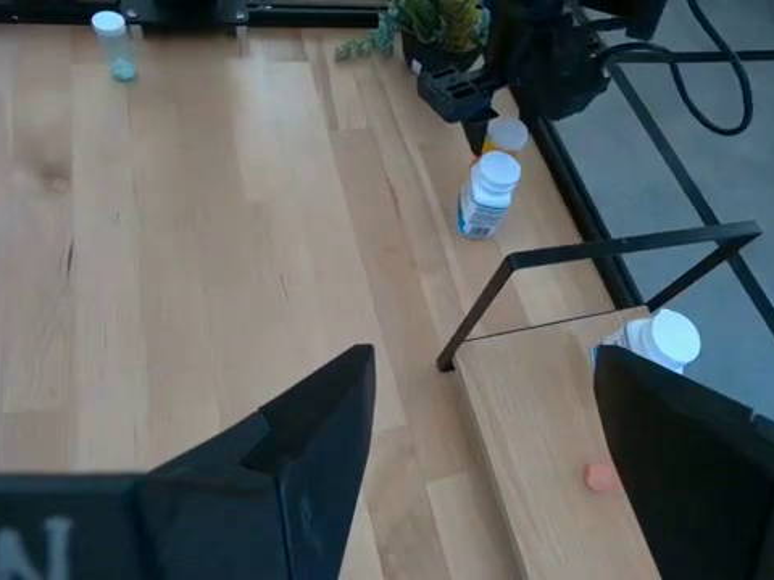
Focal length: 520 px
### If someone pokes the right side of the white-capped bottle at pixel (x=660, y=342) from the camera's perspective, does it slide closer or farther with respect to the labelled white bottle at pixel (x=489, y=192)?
closer

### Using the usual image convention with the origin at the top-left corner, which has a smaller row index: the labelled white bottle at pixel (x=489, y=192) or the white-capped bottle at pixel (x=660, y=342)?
the labelled white bottle

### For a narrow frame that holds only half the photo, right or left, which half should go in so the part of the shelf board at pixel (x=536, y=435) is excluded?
left

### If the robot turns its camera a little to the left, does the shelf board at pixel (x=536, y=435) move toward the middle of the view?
no

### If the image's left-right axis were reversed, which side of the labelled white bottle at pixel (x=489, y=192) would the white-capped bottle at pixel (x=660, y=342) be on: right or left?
left

